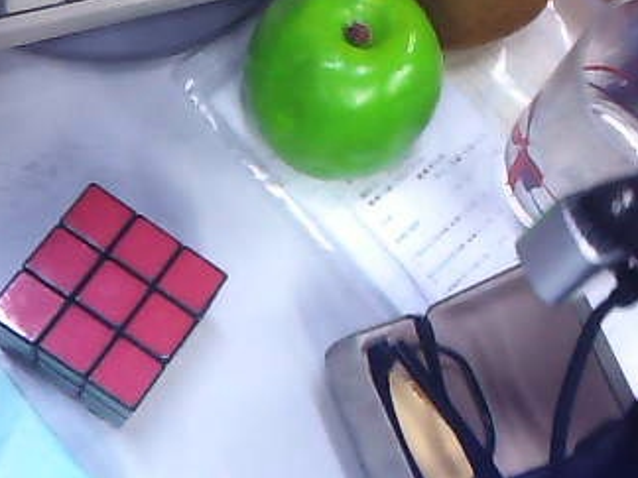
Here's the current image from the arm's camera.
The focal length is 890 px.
In this picture, how far from the camera is the spot at (331,280)?
=> 0.379 m
How much distance separates the camera from the green apple located at (343,71)?
=> 0.331 m
How far is the green apple located at (343,71) located from the spot at (331,280)?
=> 0.093 m
How much distance separates the camera from the spot at (270,52)?
=> 0.343 m
Please report the distance between the lens and the spot at (355,294).
=> 0.380 m
Estimate how far from the lens the spot at (296,207) is.
=> 0.384 m
Find the depth of the spot at (130,136).
=> 0.375 m
Let me know the depth of the spot at (255,138).
=> 0.388 m
